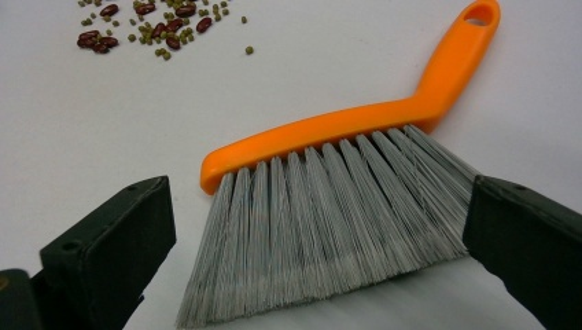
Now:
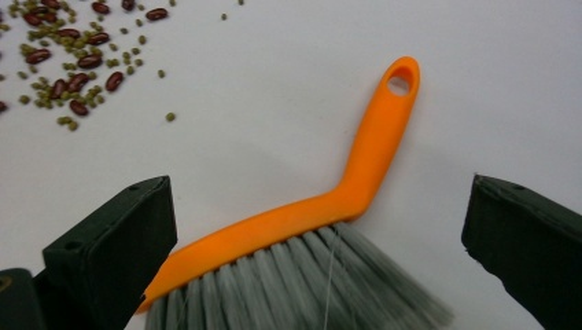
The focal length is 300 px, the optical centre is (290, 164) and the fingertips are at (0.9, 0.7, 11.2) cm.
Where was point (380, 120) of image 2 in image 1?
[456, 45]
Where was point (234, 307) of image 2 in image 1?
[298, 186]
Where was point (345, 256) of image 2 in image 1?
[416, 155]
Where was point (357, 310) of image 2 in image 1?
[427, 203]
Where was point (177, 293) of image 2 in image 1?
[246, 170]
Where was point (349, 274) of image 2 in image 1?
[421, 172]
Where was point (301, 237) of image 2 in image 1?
[370, 135]
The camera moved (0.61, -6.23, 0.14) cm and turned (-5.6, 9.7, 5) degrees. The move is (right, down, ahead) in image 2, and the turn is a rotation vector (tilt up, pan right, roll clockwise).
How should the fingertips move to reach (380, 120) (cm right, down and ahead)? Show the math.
In image 1: (456, 45)
Lens distortion: small
Without the rotation = (456, 45) rotated by (5.6, -9.7, -5) degrees = (389, 8)
Shift in y = 8 − 120 = -112 px
Pixels from centre = 8 − 164 = -156 px
Depth = (focal length × move down − pixels from centre × move ahead) / shift = (300 × (-6.23) − (-156) × 0.14) / (-112) = (-1869 − (-21.84)) / (-112) = -1847.16 / (-112) = 16.5 cm
Right of the camera = (x − centre x) × depth / focal length = (380 − 290) × 16.5 / 300 = 5.0 cm
Down from the camera = (y − centre y) × depth / focal length = (120 − 164) × 16.5 / 300 = -2.4 cm
Offset = (right, down, depth) − fingertips = (5.0, -2.4, 16.5) − (0.9, 0.7, 11.2) = (4.1, -3.1, 5.3) cm
Between the fingers? no
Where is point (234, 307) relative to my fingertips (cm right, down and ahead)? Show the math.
In image 1: (298, 186)
Lens distortion: small
Without the rotation = (298, 186) rotated by (5.6, -9.7, -5) degrees = (248, 158)
Shift in y = 158 − 307 = -149 px
Pixels from centre = 158 − 164 = -6 px
Depth = (focal length × move down − pixels from centre × move ahead) / shift = (300 × (-6.23) − (-6) × 0.14) / (-149) = (-1869 − (-0.84)) / (-149) = -1868.16 / (-149) = 12.5 cm
Right of the camera = (x − centre x) × depth / focal length = (234 − 290) × 12.5 / 300 = -2.3 cm
Down from the camera = (y − centre y) × depth / focal length = (307 − 164) × 12.5 / 300 = 6.0 cm
Offset = (right, down, depth) − fingertips = (-2.3, 6.0, 12.5) − (0.9, 0.7, 11.2) = (-3.2, 5.3, 1.3) cm
Between the fingers? no
